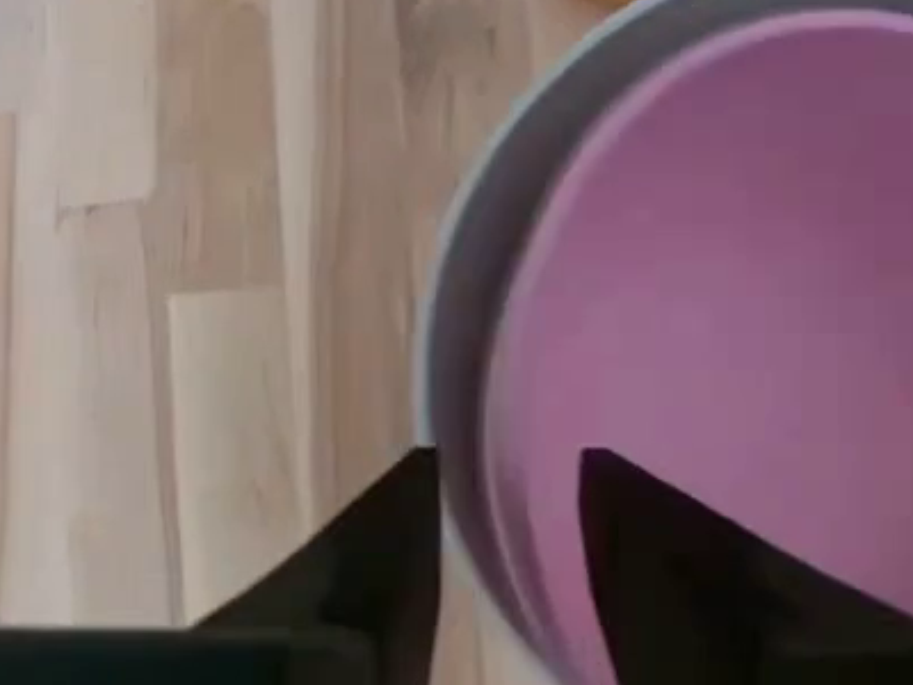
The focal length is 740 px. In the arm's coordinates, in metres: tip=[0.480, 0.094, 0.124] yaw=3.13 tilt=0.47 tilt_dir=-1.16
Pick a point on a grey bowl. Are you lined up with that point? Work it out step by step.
Grey bowl: pixel (471, 323)
Spot straight below the gripper: (531, 459)
Offset right in the image ≈ -0.011 m
Offset up in the image ≈ 0.026 m
Image right, in the arm's axes = (cos(yaw), sin(yaw)) = (cos(3.13), sin(3.13)) = (-1.000, 0.012)
Image up, in the arm's axes = (-sin(yaw), cos(yaw)) = (-0.012, -1.000)
Move = offset right · image right + offset up · image up = -0.011 · (-1.000, 0.012) + 0.026 · (-0.012, -1.000) = (0.011, -0.026) m
New position = tip + move = (0.480, 0.094) + (0.011, -0.026) = (0.491, 0.068) m
Distance to move = √(0.011² + (-0.026)²) = 0.028 m
Lined up (within 0.02 m)? 0.028 ≥ 0.02, so no
